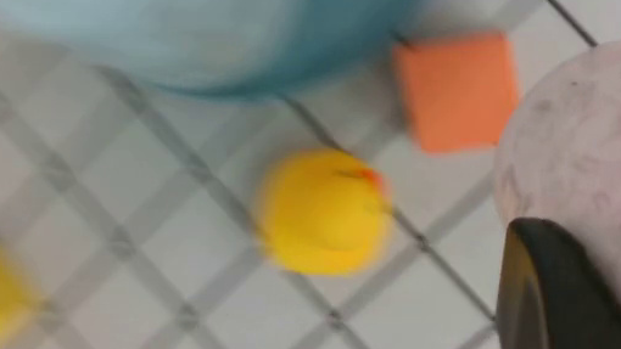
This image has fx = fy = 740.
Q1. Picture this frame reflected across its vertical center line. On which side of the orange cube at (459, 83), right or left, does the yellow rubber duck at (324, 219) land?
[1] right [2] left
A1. 1

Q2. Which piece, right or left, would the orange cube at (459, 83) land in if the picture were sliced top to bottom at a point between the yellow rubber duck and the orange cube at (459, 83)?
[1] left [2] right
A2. 2

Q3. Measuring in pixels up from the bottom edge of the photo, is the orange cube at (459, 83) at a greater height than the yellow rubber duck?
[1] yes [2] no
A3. 1

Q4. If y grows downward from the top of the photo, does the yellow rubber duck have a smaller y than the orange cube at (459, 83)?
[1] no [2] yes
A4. 1

